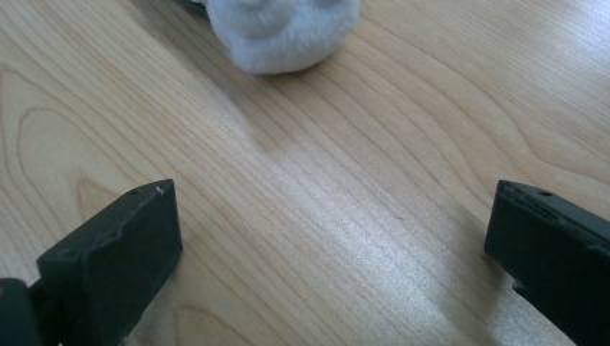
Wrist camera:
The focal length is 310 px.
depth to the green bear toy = No green bear toy in this image
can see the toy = Yep
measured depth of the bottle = No bottle in this image
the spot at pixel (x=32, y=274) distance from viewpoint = 9cm
